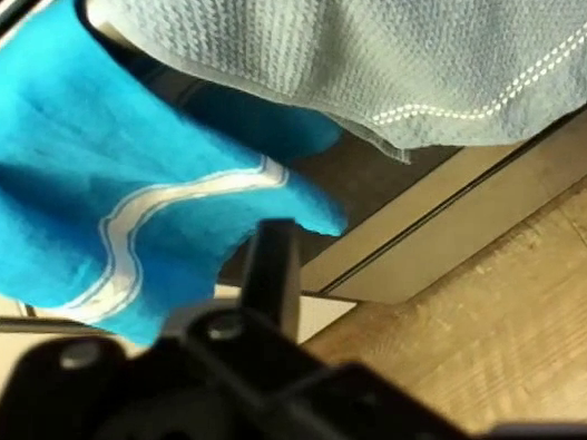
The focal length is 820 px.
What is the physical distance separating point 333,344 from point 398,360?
94 mm

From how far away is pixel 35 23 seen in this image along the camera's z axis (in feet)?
1.075

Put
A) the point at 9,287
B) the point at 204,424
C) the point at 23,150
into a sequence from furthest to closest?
the point at 9,287, the point at 23,150, the point at 204,424

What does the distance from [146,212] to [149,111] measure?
0.436 feet

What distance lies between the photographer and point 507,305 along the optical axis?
1.102 metres

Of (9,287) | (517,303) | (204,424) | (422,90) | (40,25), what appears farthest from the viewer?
(517,303)

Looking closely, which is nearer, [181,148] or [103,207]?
[181,148]

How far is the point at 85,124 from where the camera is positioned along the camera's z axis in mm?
358

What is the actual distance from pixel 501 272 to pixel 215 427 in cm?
103.8

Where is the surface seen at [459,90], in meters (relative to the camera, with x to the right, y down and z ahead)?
(0.081, -0.063, 0.389)

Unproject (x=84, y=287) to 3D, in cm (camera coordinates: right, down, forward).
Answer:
(-11.1, 3.6, 45.3)

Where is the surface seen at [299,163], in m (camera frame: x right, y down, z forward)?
(0.005, -0.043, 0.609)

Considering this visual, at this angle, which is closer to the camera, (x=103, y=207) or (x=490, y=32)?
(x=490, y=32)

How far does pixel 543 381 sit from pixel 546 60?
0.754 m

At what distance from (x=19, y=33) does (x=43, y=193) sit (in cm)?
9.2

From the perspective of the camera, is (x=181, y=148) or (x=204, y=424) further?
(x=181, y=148)

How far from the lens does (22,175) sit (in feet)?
1.231

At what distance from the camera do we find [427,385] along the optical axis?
1.145m

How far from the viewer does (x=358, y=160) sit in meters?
0.656

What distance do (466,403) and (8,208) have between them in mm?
857

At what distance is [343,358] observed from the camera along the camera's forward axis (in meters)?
1.171

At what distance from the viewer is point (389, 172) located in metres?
0.704

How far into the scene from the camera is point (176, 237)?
0.524 meters
